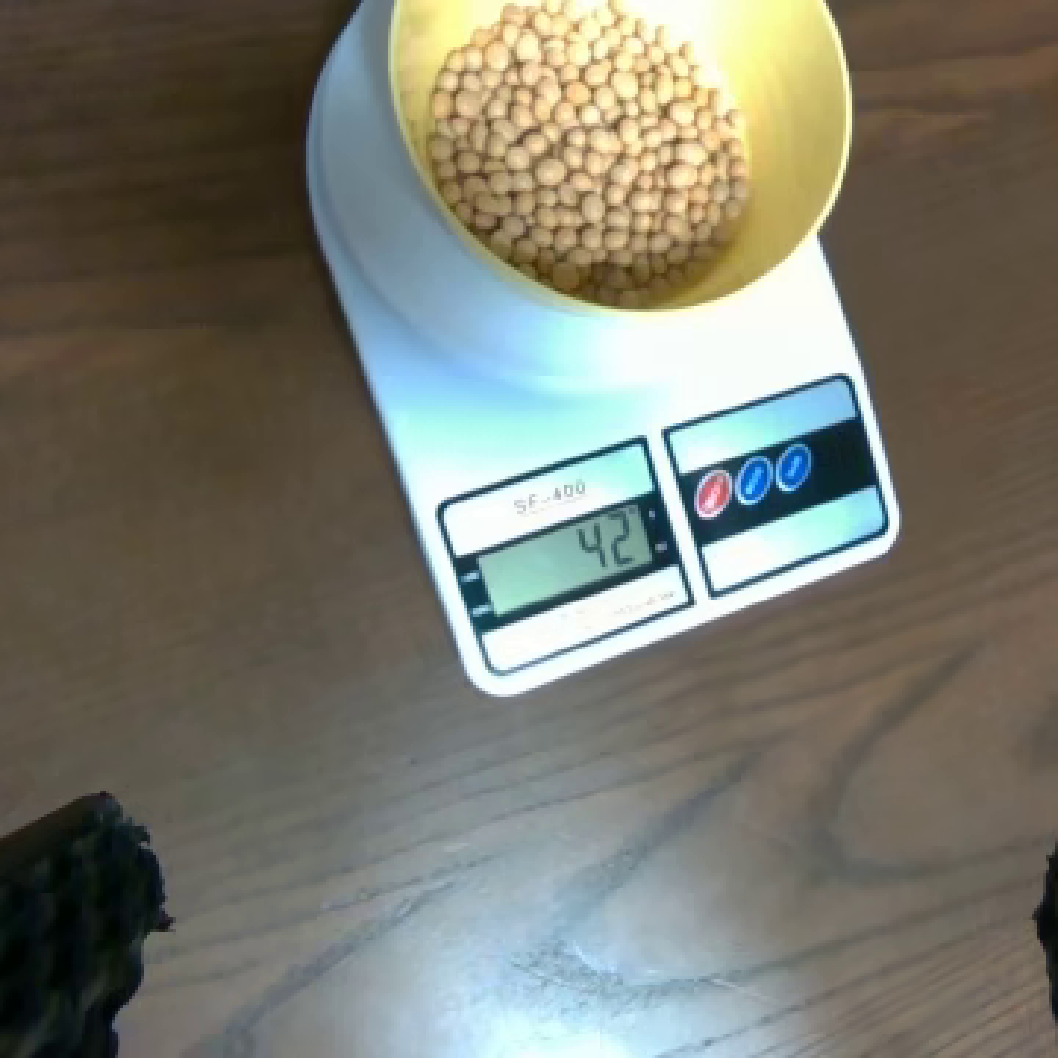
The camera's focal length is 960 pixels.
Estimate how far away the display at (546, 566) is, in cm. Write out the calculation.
Actual size ≈ 5.0 cm
Edge pixels: (490, 586), (645, 532)
Size in the image = √((645 - 490)² + (586 - 532)²) = 164 px
Distance from the camera = focal length × actual size / size in the image = 960 × 5.0 / 164 = 29.3 cm
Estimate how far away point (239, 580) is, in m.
0.285
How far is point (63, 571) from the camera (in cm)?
27.4
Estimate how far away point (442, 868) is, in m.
0.293
